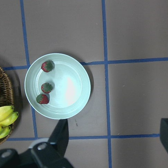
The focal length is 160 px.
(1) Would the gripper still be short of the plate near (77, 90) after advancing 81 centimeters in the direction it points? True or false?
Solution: False
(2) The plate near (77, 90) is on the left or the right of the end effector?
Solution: Left
